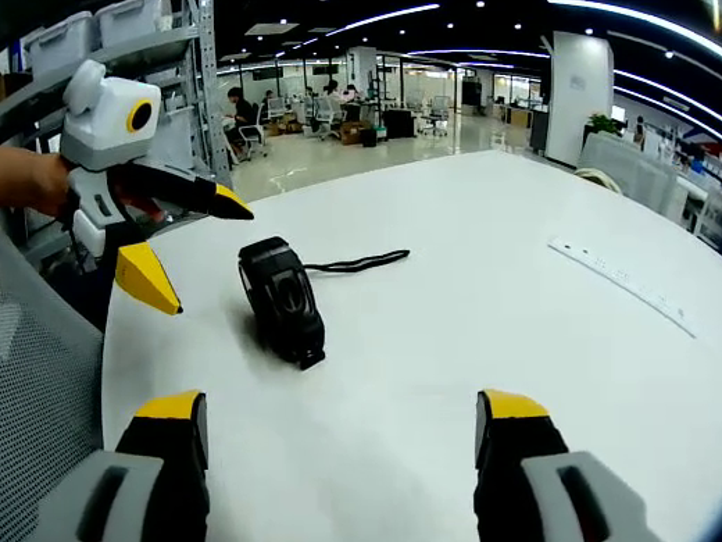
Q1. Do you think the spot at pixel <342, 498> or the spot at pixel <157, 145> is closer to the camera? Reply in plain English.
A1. When the spot at pixel <342, 498> and the spot at pixel <157, 145> are compared by distance to the camera, the closer is the spot at pixel <342, 498>.

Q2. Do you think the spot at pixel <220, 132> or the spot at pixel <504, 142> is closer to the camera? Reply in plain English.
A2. When the spot at pixel <220, 132> and the spot at pixel <504, 142> are compared by distance to the camera, the closer is the spot at pixel <220, 132>.

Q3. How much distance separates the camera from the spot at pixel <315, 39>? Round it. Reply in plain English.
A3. In camera coordinates, the spot at pixel <315, 39> has a depth of 4.8 metres.

